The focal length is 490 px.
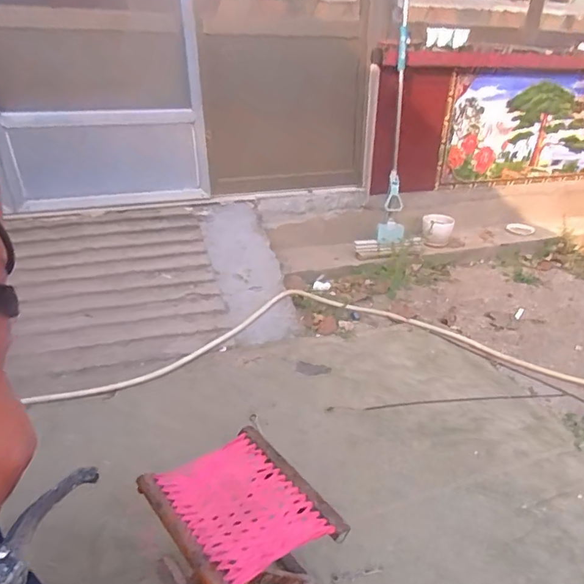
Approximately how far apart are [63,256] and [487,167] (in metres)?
2.11

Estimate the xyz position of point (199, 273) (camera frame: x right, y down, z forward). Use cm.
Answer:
(-38.7, -6.6, 211.3)

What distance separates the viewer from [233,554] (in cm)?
75.0

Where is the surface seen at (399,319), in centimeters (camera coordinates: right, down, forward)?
(45.6, 12.5, 204.9)

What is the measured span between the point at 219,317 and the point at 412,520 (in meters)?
1.10

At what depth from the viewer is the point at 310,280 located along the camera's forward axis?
2.41 m

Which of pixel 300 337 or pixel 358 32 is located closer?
pixel 300 337

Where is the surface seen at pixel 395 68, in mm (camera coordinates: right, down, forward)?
(473, -986, 2341)

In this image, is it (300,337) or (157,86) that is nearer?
(300,337)

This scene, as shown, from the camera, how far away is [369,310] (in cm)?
214.8

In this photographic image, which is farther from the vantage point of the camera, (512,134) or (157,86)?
(512,134)

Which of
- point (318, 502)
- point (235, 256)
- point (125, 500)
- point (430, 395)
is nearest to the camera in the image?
point (318, 502)

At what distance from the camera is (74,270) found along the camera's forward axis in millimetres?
2113

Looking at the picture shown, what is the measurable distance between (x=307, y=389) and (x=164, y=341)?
58.3cm

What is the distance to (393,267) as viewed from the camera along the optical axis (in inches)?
96.79

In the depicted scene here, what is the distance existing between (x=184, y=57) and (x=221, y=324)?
1248 mm

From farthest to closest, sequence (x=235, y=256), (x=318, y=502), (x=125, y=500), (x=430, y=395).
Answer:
(x=235, y=256) > (x=430, y=395) > (x=125, y=500) > (x=318, y=502)

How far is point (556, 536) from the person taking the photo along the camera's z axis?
105.2 cm

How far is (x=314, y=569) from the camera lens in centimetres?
100.2

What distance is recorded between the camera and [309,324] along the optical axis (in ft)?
6.62

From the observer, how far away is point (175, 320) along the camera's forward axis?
1.91m

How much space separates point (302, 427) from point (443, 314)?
0.92 metres

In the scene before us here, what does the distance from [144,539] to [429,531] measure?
2.230ft
